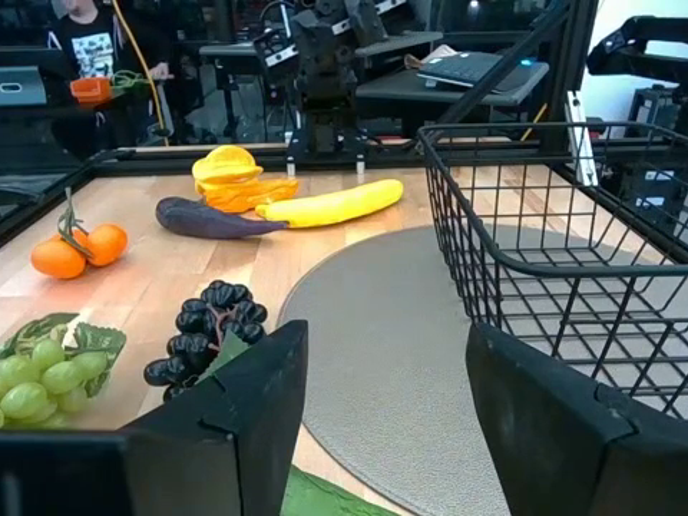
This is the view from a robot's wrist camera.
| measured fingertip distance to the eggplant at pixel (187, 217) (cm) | 45 |
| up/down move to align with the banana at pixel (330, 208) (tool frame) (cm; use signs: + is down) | 7 |
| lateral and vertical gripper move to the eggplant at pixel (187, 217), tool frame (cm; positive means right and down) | [-19, 7] |
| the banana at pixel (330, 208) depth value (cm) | 53 |
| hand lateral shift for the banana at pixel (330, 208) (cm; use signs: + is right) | -3 |
